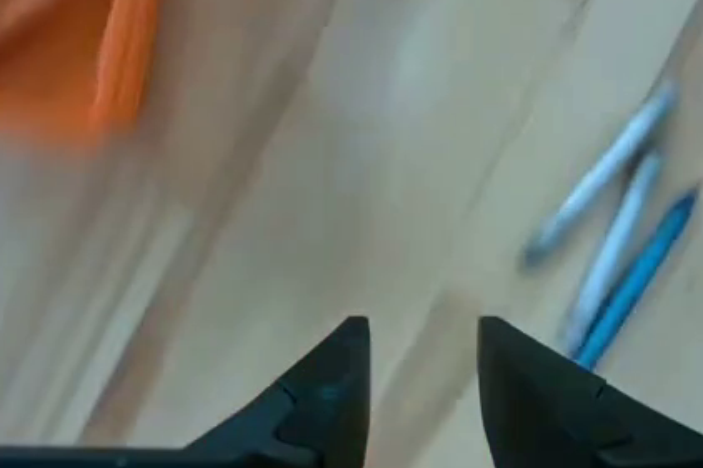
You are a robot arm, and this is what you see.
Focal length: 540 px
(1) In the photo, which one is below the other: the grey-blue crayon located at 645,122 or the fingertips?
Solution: The fingertips.
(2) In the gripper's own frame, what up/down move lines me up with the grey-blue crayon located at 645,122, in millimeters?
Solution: Up 31 millimeters.
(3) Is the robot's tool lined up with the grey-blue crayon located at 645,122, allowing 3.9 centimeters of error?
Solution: No.
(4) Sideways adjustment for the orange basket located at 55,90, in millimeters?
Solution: Left 120 millimeters.
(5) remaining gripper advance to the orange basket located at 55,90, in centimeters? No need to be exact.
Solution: 9 centimeters.
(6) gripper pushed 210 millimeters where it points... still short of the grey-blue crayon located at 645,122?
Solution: No.
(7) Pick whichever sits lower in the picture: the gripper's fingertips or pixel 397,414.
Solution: Pixel 397,414.
